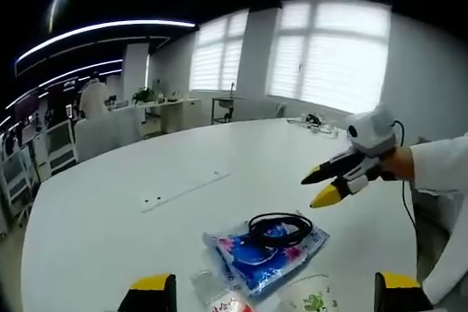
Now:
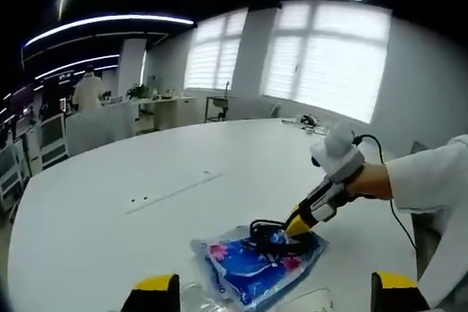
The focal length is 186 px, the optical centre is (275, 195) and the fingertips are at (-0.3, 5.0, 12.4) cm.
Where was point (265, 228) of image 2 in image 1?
[268, 223]
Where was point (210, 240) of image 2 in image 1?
[219, 234]
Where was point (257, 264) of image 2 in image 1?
[262, 255]
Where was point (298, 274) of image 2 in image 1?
[300, 263]
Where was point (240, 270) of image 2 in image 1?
[246, 259]
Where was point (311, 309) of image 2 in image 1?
[308, 293]
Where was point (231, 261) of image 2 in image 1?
[238, 252]
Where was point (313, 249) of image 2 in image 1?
[314, 240]
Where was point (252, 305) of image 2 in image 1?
[256, 289]
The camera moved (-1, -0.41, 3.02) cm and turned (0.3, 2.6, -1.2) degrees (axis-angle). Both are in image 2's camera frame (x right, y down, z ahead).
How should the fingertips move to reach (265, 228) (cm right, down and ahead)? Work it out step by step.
Same point in image 1: (268, 223)
Lens distortion: small
With the camera's turn undone = (268, 223) rotated by (-0.3, -2.6, 1.2) degrees = (259, 224)
Shift in x = 259 - 265 = -6 px, too small to triangulate
Depth ~ 31.3 cm
Right of the camera = (x - centre x) * depth / focal length = (265 - 275) * 31.3 / 186 = -1.7 cm
Down from the camera = (y - centre y) * depth / focal length = (228 - 195) * 31.3 / 186 = 5.6 cm
Offset = (right, down, depth) - fingertips = (-1.7, 5.6, 31.3) - (-0.3, 5.0, 12.4) = (-1.4, 0.6, 18.9) cm
Between the fingers? no
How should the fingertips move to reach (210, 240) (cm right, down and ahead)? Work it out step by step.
Same point in image 1: (219, 234)
Lens distortion: small
With the camera's turn undone = (219, 234) rotated by (-0.3, -2.6, 1.2) degrees = (209, 234)
Shift in y = 234 - 240 = -6 px, too small to triangulate
Depth ~ 28.3 cm
Right of the camera ~ -10.7 cm
Down from the camera ~ 7.3 cm
Offset = (right, down, depth) - fingertips = (-10.7, 7.3, 28.3) - (-0.3, 5.0, 12.4) = (-10.4, 2.3, 15.9) cm
Between the fingers? no
